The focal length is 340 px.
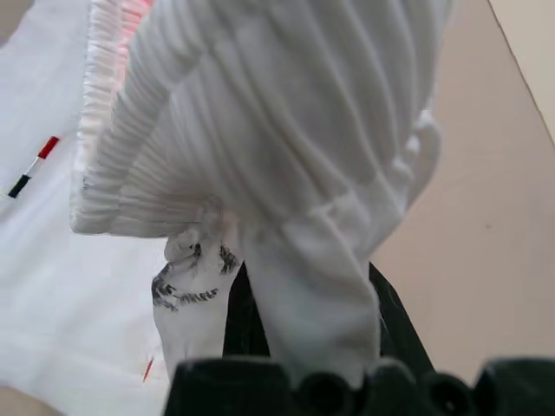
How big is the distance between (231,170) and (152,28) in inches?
1.52

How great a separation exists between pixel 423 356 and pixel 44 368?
6.73 inches

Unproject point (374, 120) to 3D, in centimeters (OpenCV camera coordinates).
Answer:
(2.5, -2.1, 8.3)

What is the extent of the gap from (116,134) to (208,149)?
26 mm

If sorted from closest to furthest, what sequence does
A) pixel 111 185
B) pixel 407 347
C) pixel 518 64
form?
1. pixel 407 347
2. pixel 111 185
3. pixel 518 64

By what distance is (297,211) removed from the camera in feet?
0.281

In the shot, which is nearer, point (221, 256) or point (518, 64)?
point (221, 256)

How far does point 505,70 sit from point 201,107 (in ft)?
0.861

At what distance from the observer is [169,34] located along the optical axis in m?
0.078

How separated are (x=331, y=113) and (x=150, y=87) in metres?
0.045

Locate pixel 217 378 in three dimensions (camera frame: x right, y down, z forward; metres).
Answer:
(-0.009, 0.026, 0.052)

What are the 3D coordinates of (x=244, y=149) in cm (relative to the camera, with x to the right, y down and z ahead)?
(-0.7, -1.4, 8.2)

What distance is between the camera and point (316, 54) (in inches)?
2.87

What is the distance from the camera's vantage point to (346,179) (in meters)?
0.088

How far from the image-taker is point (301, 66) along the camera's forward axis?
74mm

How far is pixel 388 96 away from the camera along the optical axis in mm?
82

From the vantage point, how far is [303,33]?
0.071m

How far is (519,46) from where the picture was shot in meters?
0.258

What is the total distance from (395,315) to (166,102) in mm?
73

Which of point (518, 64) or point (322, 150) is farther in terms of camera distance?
point (518, 64)

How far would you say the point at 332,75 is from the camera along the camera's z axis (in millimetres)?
75

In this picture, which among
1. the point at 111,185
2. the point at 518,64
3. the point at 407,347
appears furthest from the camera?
the point at 518,64

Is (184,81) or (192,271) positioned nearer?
(184,81)
